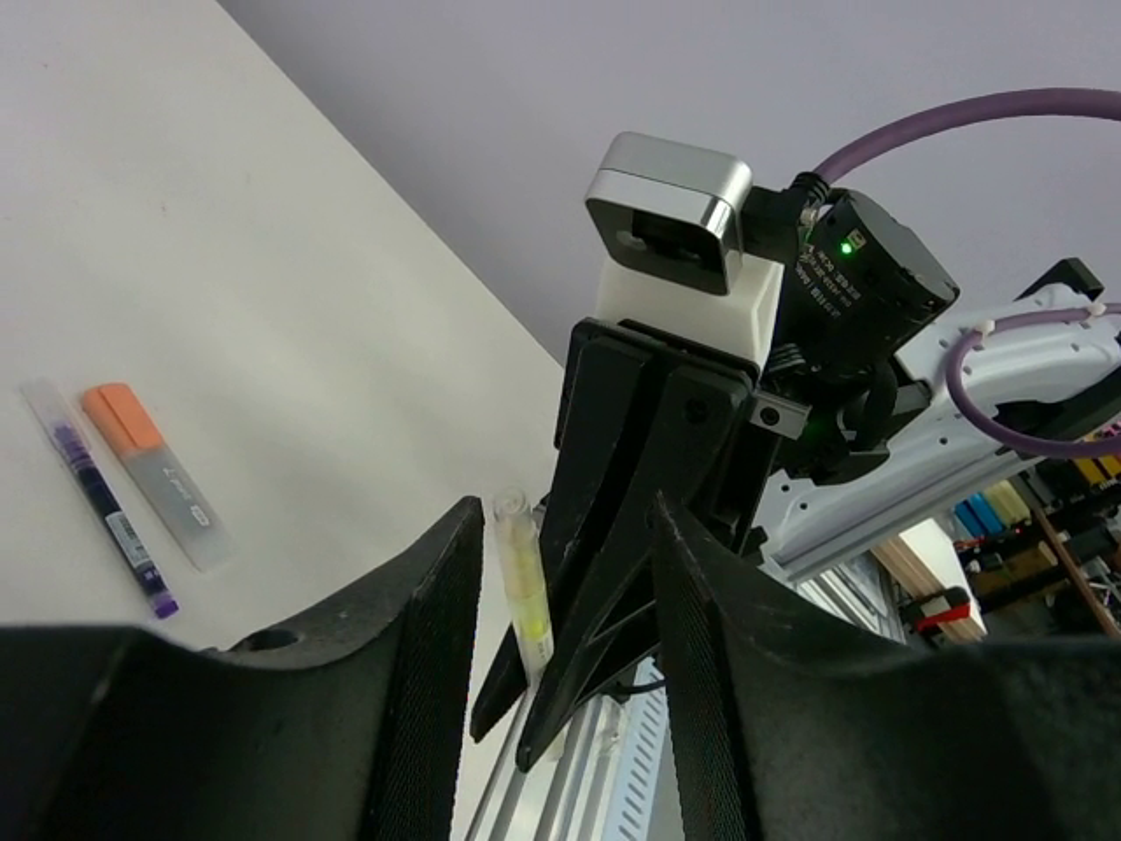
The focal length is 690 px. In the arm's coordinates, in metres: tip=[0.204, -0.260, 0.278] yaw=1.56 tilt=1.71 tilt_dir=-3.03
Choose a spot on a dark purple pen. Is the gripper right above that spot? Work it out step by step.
Dark purple pen: at (111, 519)
Spot straight below the gripper: below the image
Offset right in the image ≈ -0.075 m
Offset up in the image ≈ 0.127 m
Image right, in the arm's axes = (cos(yaw), sin(yaw)) = (cos(1.56), sin(1.56)) = (0.011, 1.000)
Image up, in the arm's axes = (-sin(yaw), cos(yaw)) = (-1.000, 0.011)
Move = offset right * image right + offset up * image up = -0.075 * (0.011, 1.000) + 0.127 * (-1.000, 0.011) = (-0.128, -0.074) m
Goal = tip + move = (0.204, -0.260) + (-0.128, -0.074) = (0.076, -0.334) m
Length of the move = sqrt((-0.128)^2 + (-0.074)^2) = 0.148 m
Lined up (within 0.02 m)? 0.148 >= 0.02, so no
